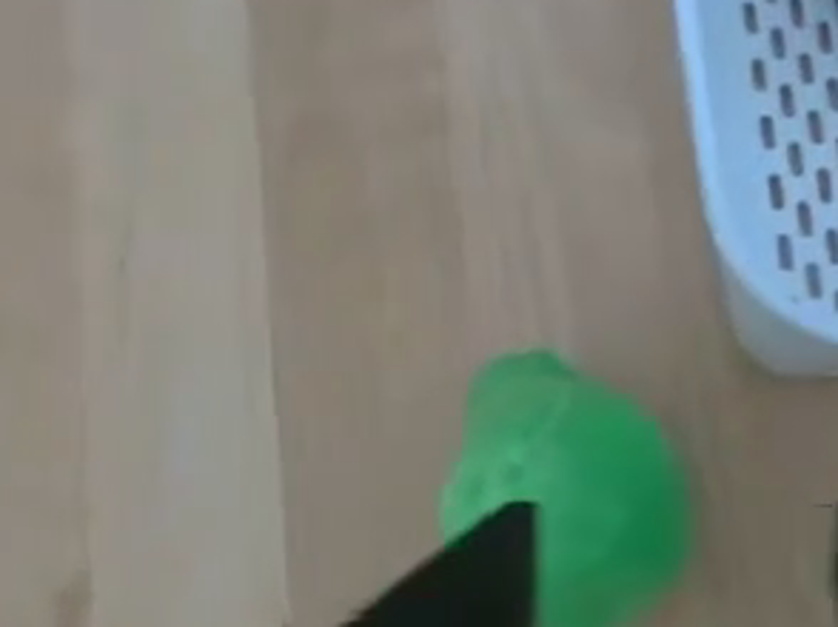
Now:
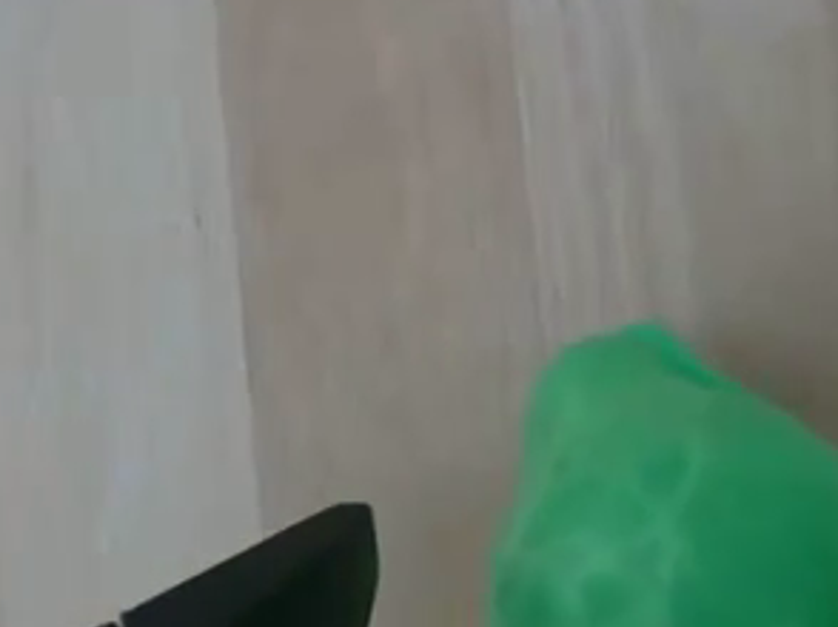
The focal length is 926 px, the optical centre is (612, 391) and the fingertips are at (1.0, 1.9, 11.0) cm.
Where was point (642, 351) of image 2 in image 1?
[533, 363]
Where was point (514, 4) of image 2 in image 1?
[453, 154]
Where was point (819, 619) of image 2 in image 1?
[632, 506]
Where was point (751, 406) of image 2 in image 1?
[598, 392]
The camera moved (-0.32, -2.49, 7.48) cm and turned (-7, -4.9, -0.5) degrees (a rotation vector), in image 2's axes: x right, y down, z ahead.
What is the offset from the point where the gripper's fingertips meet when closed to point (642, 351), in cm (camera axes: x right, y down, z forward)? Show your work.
In image 1: (533, 363)
Lens distortion: small
Corrected for the turn = (533, 363) rotated by (7, 4.9, 0.5) degrees = (613, 249)
Parallax in y = 249 - 351 = -102 px
Pixels from centre = 249 - 391 = -142 px
Depth = (focal length * move down - pixels from centre * move ahead) / parallax = (926 * (-2.49) - (-142) * 7.48) / (-102) = (-2305.74 - (-1062.16)) / (-102) = -1243.58 / (-102) = 12.2 cm
Right of the camera = (x - centre x) * depth / focal length = (642 - 612) * 12.2 / 926 = 0.4 cm
Down from the camera = (y - centre y) * depth / focal length = (351 - 391) * 12.2 / 926 = -0.5 cm
Offset = (right, down, depth) - fingertips = (0.4, -0.5, 12.2) - (1.0, 1.9, 11.0) = (-0.6, -2.4, 1.2) cm
Between the fingers? no
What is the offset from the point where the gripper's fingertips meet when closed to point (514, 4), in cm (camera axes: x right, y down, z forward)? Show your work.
In image 1: (453, 154)
Lens distortion: small
Corrected for the turn = (453, 154) rotated by (7, 4.9, 0.5) degrees = (532, 31)
Parallax in y = 31 - 4 = 27 px
Pixels from centre = 31 - 391 = -360 px
Depth = (focal length * move down - pixels from centre * move ahead) / parallax = (926 * (-2.49) - (-360) * 7.48) / 27 = (-2305.74 - (-2692.8)) / 27 = 387.06 / 27 = 14.3 cm
Right of the camera = (x - centre x) * depth / focal length = (514 - 612) * 14.3 / 926 = -1.5 cm
Down from the camera = (y - centre y) * depth / focal length = (4 - 391) * 14.3 / 926 = -6.0 cm
Offset = (right, down, depth) - fingertips = (-1.5, -6.0, 14.3) - (1.0, 1.9, 11.0) = (-2.5, -7.9, 3.3) cm
Between the fingers? no
